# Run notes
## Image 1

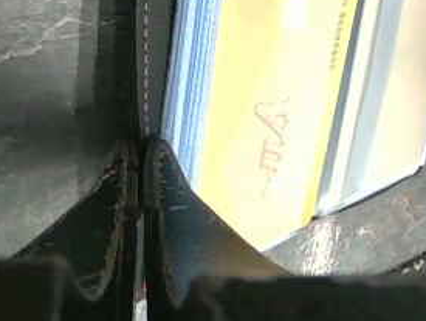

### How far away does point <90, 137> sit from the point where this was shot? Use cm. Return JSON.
{"result_cm": 14.7}

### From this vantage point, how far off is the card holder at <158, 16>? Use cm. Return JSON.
{"result_cm": 13.7}

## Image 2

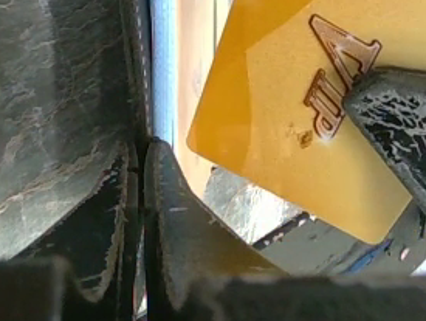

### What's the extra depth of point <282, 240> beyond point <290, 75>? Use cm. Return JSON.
{"result_cm": 17.2}

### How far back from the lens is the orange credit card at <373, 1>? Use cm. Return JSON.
{"result_cm": 12.9}

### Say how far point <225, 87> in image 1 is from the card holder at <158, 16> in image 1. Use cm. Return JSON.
{"result_cm": 2.8}

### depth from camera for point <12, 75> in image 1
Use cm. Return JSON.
{"result_cm": 12.5}

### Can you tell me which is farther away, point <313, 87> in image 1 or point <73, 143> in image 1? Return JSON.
{"result": "point <313, 87> in image 1"}

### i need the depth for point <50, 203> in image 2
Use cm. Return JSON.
{"result_cm": 18.6}

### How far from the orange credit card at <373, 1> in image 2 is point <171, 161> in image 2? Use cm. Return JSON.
{"result_cm": 5.5}

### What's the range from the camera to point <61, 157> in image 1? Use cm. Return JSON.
{"result_cm": 14.3}

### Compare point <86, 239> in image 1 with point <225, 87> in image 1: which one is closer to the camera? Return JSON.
{"result": "point <86, 239> in image 1"}

